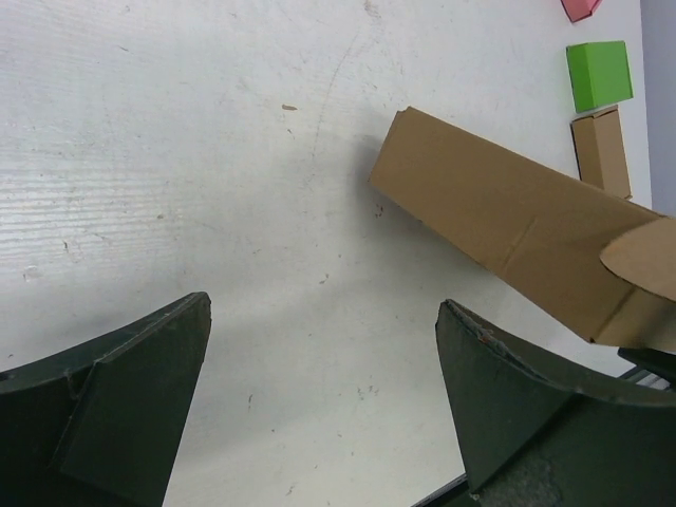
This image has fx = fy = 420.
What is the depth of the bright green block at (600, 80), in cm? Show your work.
True size ≈ 8.1 cm
Endpoints: (594, 43), (605, 104)
Apparent size = √((605 − 594)² + (104 − 43)²) = 62 px
Distance = focal length × true size ÷ apparent size = 420 × 8.1 ÷ 62 = 54.9 cm
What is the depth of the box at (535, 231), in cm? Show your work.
True size ≈ 6.2 cm
Endpoints: (512, 286), (560, 173)
Apparent size = √((560 − 512)² + (286 − 173)²) = 123 px
Distance = focal length × true size ÷ apparent size = 420 × 6.2 ÷ 123 = 21.2 cm
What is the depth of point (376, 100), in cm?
35.4
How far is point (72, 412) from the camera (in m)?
0.074
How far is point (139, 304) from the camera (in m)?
0.246
